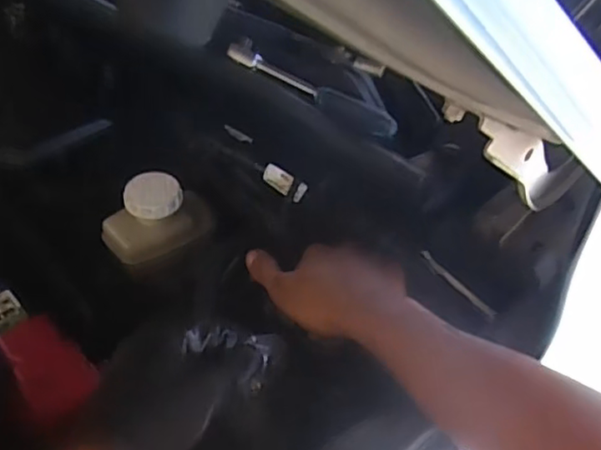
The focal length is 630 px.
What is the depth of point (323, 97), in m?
0.59
